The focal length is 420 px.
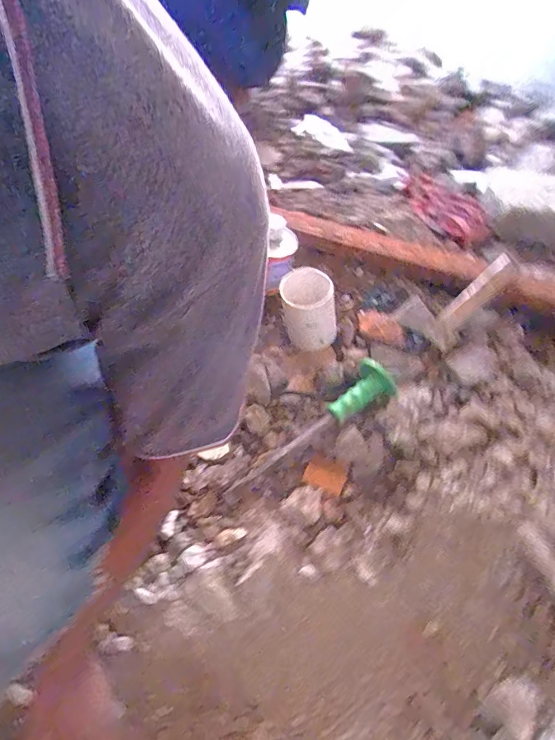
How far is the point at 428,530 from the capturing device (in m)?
0.540

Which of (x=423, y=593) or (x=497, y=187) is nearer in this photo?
(x=423, y=593)

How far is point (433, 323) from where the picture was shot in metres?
0.698

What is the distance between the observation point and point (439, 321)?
2.293 feet

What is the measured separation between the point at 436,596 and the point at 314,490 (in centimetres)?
19.4

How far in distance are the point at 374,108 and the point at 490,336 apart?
1.190 metres

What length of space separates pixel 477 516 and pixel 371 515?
129mm

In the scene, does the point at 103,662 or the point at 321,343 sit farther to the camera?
the point at 321,343

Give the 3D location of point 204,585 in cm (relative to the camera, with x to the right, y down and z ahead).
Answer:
(-8.9, 26.2, 51.5)

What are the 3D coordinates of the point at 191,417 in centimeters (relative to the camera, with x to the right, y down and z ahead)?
(-6.2, 3.4, 30.4)

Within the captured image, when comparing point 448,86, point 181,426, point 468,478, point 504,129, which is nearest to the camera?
point 181,426

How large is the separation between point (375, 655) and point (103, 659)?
1.063ft

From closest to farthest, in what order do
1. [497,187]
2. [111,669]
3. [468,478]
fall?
[111,669], [468,478], [497,187]

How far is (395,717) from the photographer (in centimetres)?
50.4

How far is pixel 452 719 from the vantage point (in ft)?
1.633

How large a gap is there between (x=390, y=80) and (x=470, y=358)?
1.398m

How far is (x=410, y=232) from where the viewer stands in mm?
885

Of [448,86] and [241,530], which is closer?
[241,530]

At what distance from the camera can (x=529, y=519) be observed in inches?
20.12

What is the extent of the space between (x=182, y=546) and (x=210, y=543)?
0.112 feet

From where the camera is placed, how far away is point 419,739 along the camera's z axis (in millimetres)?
495

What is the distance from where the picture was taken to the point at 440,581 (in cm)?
52.6

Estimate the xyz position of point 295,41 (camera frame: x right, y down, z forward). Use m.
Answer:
(0.069, -1.244, 1.606)
